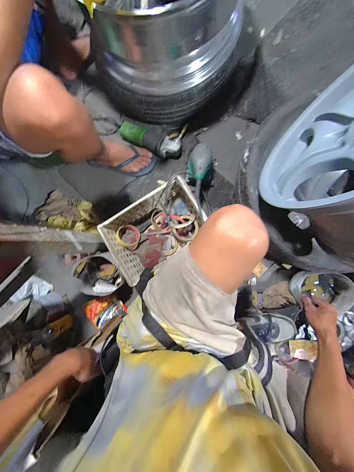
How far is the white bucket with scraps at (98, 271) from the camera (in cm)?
69.6
